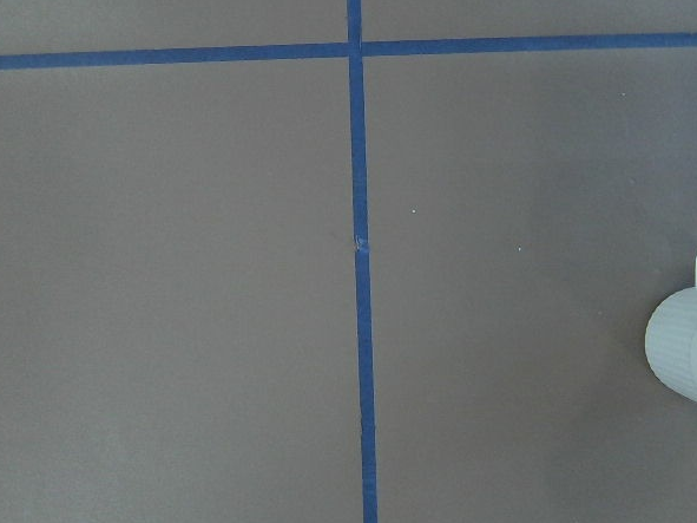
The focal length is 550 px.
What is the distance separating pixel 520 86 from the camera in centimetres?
38.1

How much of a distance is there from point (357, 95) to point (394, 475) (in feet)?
0.874

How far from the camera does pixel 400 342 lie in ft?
1.258

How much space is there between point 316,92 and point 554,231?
0.191 m

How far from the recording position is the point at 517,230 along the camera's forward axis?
38.2cm

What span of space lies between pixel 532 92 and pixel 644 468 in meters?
0.274

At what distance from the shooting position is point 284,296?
38.2 centimetres

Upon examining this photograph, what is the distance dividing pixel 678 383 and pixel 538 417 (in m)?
0.091

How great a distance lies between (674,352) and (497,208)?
14.3 centimetres

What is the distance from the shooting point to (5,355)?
0.382 meters

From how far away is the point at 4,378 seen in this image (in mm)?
382

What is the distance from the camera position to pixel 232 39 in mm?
379

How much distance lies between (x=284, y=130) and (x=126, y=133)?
0.110m

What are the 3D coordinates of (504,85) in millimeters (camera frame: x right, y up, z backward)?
(107, 121, -381)

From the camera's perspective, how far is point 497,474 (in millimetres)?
386

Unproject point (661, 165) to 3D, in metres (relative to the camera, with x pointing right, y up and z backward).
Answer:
(0.217, 0.066, -0.382)

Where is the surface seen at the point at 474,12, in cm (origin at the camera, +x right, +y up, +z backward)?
(8.7, 17.2, -38.0)

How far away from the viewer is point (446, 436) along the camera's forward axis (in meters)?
0.385
